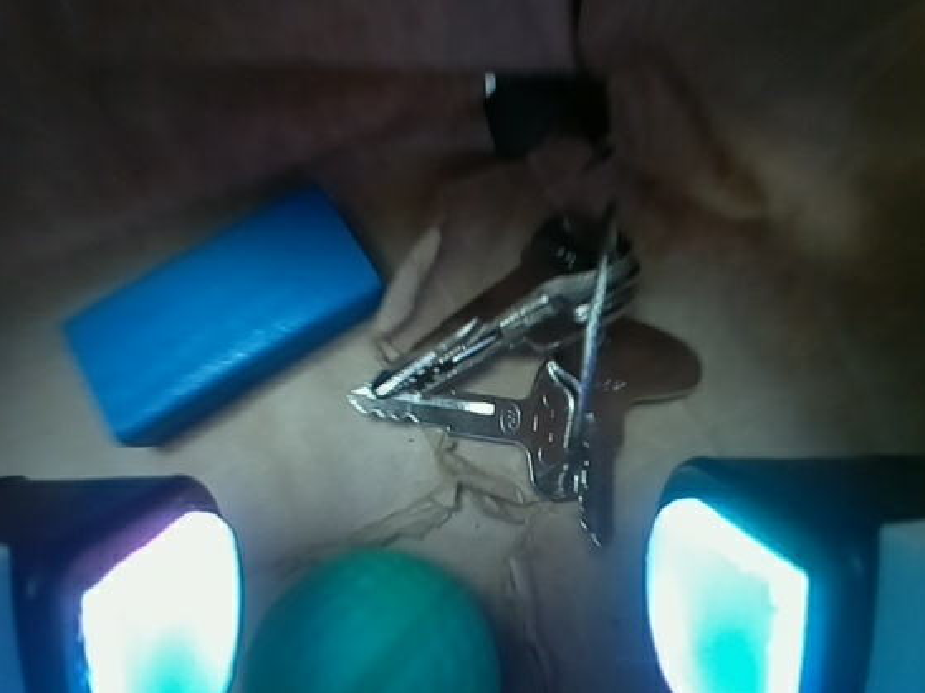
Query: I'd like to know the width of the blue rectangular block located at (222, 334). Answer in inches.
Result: I'd estimate 1.2 inches.
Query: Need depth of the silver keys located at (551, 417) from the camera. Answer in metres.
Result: Close to 0.116 metres.
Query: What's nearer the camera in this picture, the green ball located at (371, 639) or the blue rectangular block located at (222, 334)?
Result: It's the green ball.
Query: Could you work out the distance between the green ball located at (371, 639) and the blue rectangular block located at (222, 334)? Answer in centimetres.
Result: I'd say 6.3 centimetres.
